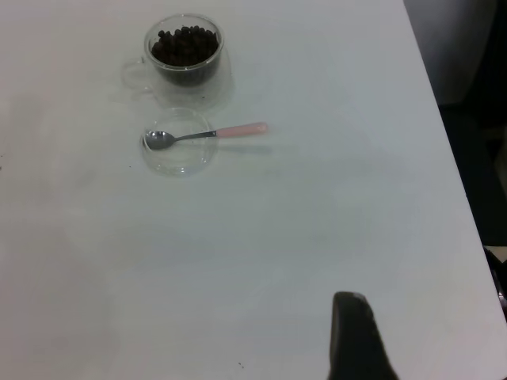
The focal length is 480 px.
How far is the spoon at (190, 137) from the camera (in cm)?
55.7
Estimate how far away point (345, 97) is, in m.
0.58
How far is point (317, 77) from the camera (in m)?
0.60
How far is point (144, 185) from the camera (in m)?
0.53
